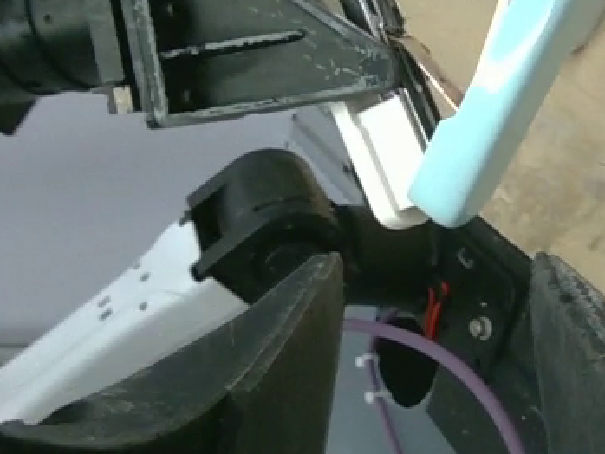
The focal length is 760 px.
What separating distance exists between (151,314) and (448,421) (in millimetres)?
184

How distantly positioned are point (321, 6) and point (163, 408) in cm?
19.6

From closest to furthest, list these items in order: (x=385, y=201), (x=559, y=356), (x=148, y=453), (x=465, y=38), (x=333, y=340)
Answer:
1. (x=148, y=453)
2. (x=559, y=356)
3. (x=333, y=340)
4. (x=385, y=201)
5. (x=465, y=38)

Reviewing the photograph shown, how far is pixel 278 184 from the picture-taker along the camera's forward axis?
424mm

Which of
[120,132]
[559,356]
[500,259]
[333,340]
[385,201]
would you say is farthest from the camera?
[120,132]

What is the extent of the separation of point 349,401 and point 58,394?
0.227m

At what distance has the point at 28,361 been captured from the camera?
1.532 ft

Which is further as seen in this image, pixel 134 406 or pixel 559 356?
pixel 559 356

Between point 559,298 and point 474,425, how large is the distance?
1.096 feet

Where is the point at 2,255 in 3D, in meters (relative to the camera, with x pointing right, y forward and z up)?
(-0.261, 0.729, -0.024)

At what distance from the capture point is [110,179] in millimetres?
724

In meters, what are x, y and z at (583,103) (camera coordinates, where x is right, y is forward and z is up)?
(0.145, 0.371, 0.064)

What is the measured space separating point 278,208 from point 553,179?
0.486 feet

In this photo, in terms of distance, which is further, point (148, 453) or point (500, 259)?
point (500, 259)

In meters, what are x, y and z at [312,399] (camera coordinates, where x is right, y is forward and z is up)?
(0.002, 0.123, -0.027)

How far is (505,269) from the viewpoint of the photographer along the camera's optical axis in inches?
16.33

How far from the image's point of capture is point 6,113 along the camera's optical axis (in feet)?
1.147

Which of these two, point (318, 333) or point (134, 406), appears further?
point (318, 333)

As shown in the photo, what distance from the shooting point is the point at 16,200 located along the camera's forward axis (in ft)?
2.326

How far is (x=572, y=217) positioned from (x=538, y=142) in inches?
2.07

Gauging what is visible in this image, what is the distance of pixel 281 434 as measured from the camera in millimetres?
101

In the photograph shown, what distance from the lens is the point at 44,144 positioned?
2.276ft

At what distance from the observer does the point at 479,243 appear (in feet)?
1.441
